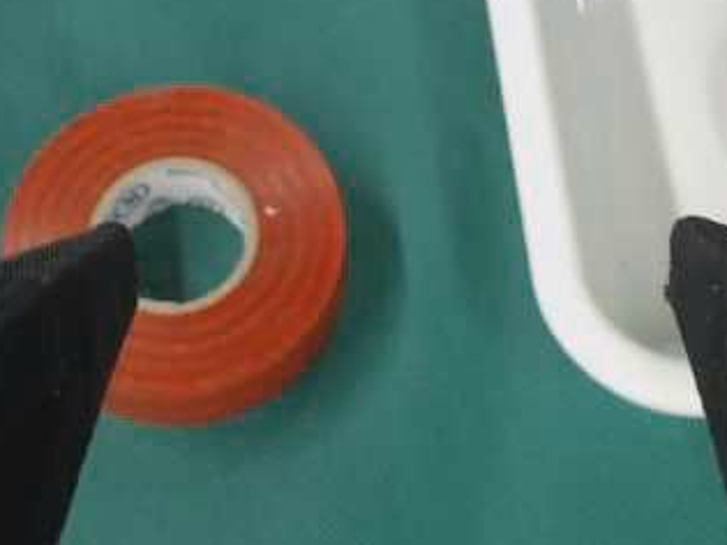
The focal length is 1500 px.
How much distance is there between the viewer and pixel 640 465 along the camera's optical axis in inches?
12.41

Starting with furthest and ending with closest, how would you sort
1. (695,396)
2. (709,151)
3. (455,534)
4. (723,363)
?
(709,151), (455,534), (695,396), (723,363)

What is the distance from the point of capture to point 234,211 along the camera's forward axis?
0.334 meters

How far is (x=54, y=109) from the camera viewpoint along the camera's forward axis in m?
0.352

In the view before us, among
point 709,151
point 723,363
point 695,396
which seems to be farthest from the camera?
point 709,151

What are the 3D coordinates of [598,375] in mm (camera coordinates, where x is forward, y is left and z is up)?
(286, -45, -20)

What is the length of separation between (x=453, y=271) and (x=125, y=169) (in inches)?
2.96

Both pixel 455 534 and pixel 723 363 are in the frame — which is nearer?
pixel 723 363

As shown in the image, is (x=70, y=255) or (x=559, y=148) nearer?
(x=70, y=255)

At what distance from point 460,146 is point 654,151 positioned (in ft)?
0.147

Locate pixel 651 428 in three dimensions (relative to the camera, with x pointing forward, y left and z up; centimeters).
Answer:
(31.8, -6.1, -3.3)

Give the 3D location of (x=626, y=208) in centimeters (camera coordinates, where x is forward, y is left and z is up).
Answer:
(33.8, -6.0, 1.4)

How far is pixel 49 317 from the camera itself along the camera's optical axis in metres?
0.133

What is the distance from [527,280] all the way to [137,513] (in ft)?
0.320

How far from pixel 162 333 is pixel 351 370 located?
0.042 m

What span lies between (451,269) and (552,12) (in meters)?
0.063

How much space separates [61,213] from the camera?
0.323 metres

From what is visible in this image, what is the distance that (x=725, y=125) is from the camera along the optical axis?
34.6 cm

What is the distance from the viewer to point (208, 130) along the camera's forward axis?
331 millimetres

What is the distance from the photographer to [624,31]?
357mm

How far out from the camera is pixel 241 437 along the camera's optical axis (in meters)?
0.320

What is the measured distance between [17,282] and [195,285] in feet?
0.667
